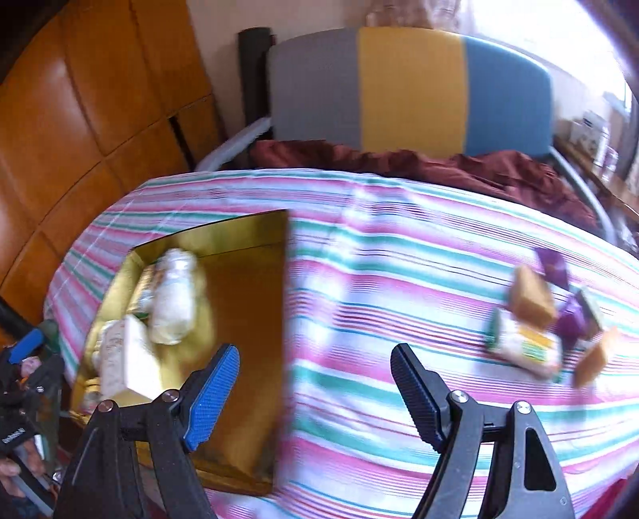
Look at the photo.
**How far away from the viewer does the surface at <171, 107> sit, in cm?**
82

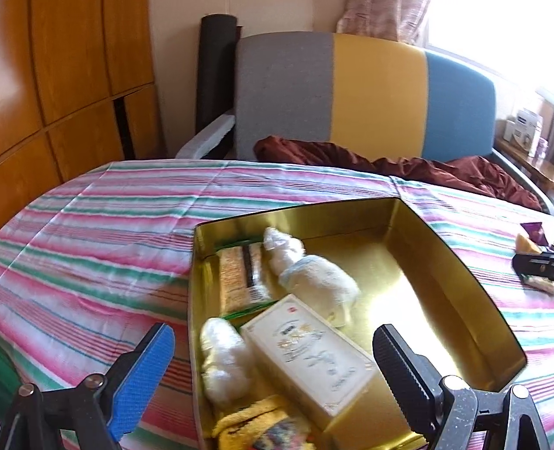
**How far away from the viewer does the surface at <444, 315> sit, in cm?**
25

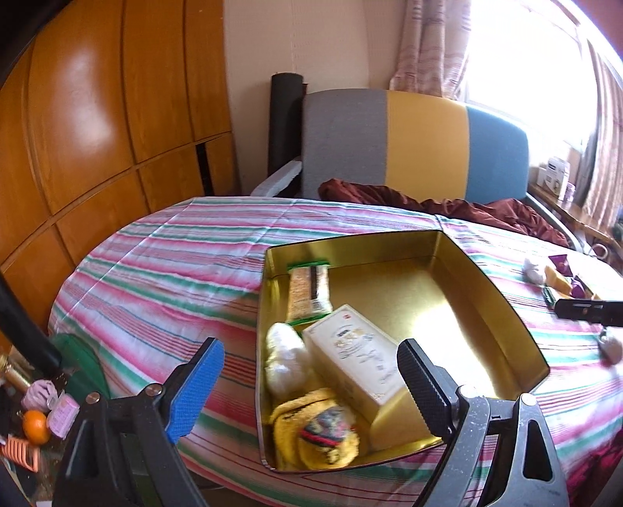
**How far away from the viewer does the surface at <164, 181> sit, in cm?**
81

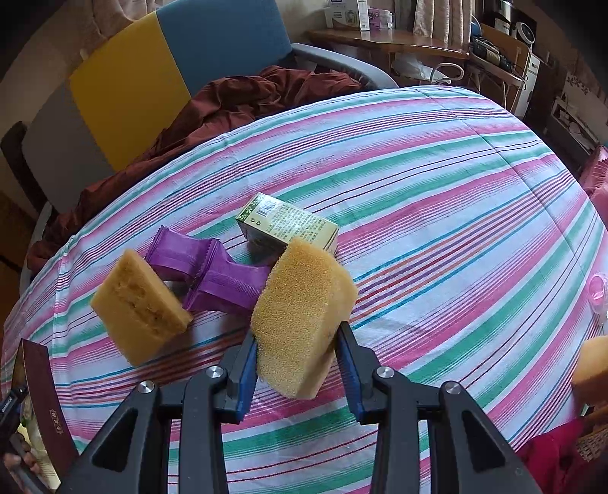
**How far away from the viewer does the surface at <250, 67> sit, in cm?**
54

